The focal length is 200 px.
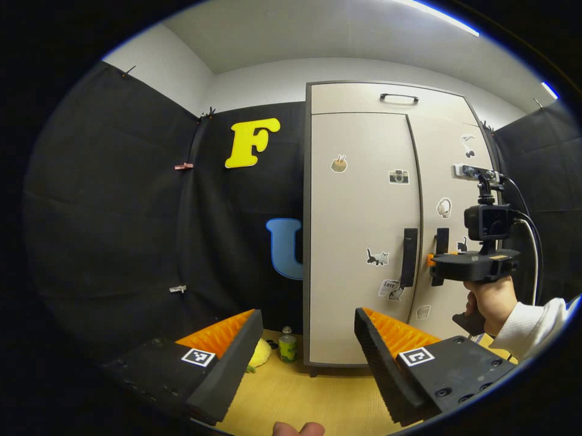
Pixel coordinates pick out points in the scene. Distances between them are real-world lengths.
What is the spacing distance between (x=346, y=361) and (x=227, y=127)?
1.325m

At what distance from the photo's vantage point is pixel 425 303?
352 mm

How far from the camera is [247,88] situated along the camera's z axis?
1.074 meters

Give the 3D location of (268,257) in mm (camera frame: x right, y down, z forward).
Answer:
(-109, 217, 916)

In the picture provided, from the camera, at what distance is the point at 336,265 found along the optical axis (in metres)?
0.426

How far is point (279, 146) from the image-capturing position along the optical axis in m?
0.909

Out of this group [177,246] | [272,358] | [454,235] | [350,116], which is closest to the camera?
[454,235]

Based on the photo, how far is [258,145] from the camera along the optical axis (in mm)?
928

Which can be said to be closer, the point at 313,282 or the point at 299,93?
the point at 313,282

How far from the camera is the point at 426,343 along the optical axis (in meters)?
0.065

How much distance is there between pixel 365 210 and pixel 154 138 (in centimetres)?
94.2

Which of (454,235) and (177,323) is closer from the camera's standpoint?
(454,235)

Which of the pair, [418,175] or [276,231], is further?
[276,231]

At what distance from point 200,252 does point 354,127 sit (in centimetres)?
94.5

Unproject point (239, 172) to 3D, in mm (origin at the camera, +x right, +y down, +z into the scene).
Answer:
(-266, -259, 938)

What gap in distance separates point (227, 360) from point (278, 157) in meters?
0.939

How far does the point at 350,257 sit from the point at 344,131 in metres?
0.351

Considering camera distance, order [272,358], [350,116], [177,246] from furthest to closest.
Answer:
[177,246]
[272,358]
[350,116]

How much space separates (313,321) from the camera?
44.1 centimetres

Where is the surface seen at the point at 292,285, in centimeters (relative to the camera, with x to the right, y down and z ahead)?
(0.3, 37.3, 89.1)

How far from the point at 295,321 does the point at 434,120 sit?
1140mm

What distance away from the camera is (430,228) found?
363 mm

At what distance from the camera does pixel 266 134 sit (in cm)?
92.4
